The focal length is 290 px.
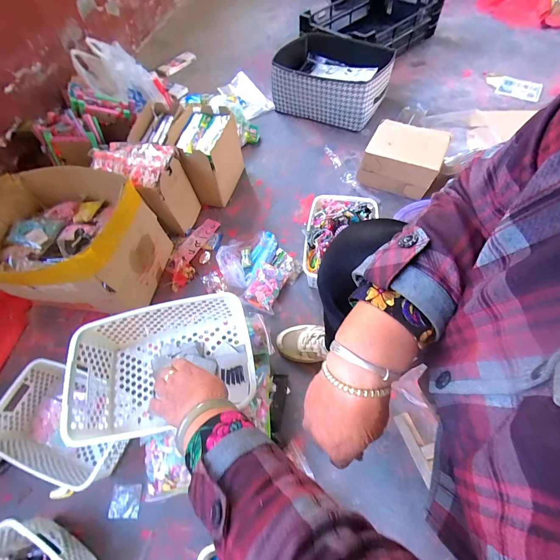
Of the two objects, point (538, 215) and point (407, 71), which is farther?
point (407, 71)

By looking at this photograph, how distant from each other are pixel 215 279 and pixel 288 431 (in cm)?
47.3

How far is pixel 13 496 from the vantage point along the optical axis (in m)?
0.66

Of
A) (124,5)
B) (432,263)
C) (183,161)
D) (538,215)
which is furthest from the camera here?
(124,5)

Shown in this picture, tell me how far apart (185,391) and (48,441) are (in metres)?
0.59

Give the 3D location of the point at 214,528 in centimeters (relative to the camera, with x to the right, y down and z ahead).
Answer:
(-5.3, 19.9, 23.3)

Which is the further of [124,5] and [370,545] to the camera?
[124,5]

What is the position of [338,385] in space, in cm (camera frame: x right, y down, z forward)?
(5.0, 9.0, 24.9)

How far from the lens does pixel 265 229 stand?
3.239ft

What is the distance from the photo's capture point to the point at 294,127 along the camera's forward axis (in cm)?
127.1

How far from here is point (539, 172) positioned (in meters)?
0.18

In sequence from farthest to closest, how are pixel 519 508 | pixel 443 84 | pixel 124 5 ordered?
pixel 124 5 → pixel 443 84 → pixel 519 508

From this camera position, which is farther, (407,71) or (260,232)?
(407,71)

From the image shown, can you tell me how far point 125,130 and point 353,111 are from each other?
0.89 metres

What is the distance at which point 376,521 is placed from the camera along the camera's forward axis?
0.58 m

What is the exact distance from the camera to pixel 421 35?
1.45m

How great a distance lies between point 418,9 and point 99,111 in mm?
1506

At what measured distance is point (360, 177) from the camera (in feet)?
3.37

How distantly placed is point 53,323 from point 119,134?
75.4 cm

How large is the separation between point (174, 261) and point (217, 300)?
501 millimetres

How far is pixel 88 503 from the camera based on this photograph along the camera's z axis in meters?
0.64

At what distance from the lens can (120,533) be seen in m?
0.60

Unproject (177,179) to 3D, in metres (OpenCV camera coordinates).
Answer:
(-0.311, -0.306, 0.887)
